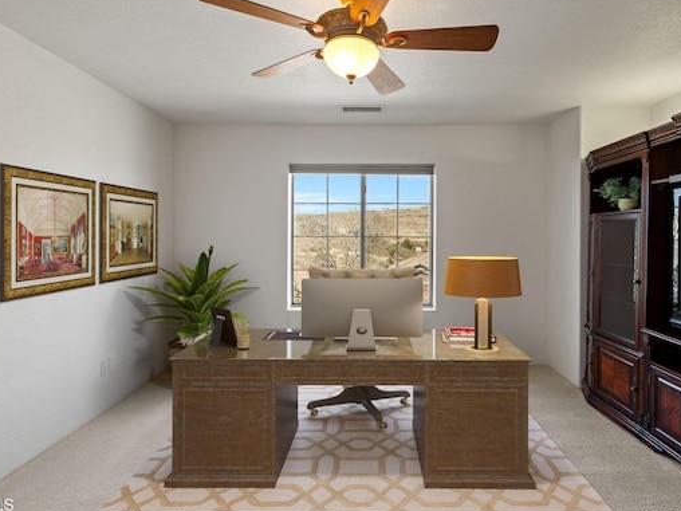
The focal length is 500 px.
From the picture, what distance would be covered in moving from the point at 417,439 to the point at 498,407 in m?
0.70

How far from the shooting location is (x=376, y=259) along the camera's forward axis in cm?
537

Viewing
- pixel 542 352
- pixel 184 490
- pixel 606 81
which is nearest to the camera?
pixel 184 490

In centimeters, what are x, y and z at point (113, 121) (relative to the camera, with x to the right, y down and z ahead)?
(-180, -107, 396)

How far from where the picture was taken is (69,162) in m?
3.39

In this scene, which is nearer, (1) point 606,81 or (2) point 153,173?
(1) point 606,81

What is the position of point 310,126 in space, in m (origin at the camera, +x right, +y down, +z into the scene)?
(-0.31, -1.34, 5.18)

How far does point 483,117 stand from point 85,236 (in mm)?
3652

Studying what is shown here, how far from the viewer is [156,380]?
4.72m

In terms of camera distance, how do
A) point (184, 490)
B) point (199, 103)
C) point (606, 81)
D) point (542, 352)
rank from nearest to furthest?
point (184, 490) < point (606, 81) < point (199, 103) < point (542, 352)

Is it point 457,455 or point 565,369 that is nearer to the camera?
point 457,455

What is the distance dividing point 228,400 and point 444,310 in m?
3.04

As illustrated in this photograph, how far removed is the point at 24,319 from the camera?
298 cm

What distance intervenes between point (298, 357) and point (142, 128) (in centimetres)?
290

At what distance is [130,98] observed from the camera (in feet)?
13.8

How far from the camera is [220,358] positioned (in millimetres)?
2660

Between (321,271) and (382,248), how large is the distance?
2.14m

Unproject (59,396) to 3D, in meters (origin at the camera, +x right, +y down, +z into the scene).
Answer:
(-1.85, 0.93, 3.33)

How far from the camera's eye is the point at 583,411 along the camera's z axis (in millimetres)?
3862

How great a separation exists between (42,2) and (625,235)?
386 cm

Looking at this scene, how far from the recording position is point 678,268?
3.07 meters

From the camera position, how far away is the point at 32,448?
306 centimetres

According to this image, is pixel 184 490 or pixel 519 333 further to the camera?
pixel 519 333
